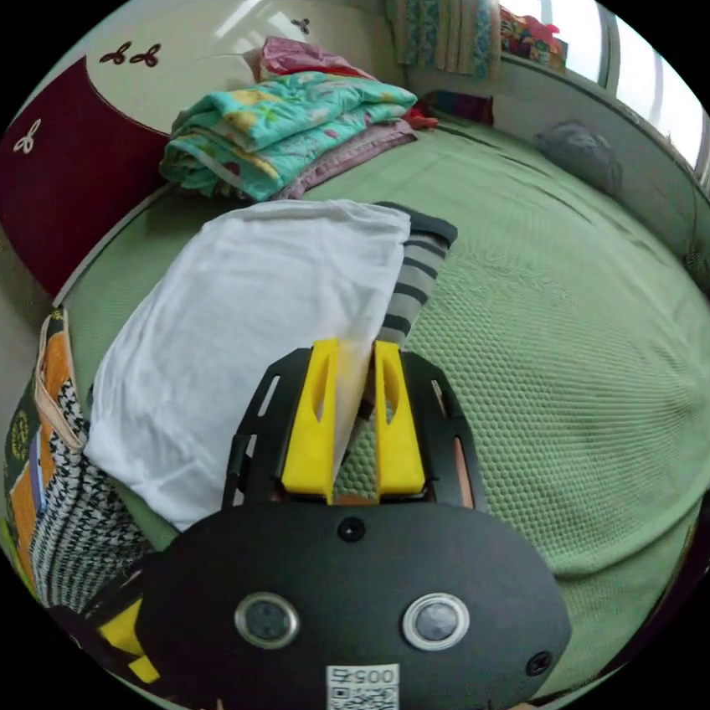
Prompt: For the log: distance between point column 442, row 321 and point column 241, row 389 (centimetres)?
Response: 19.7 centimetres

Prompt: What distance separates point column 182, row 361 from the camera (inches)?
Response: 7.8 inches

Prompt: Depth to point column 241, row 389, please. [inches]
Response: 7.4 inches

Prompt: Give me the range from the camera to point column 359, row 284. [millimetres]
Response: 218 millimetres

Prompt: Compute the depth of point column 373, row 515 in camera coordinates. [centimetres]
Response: 4.8 centimetres

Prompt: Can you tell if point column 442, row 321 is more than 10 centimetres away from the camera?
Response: yep

